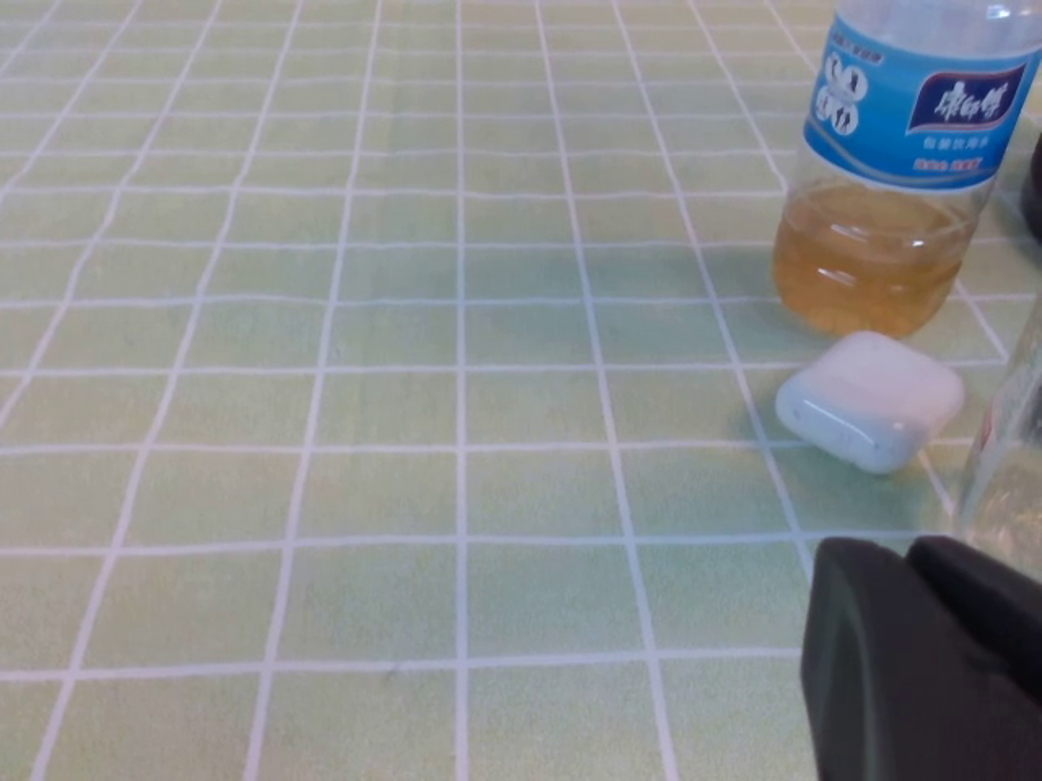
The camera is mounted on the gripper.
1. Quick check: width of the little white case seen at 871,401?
About 4.1 centimeters
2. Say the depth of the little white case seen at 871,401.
About 30.0 centimeters
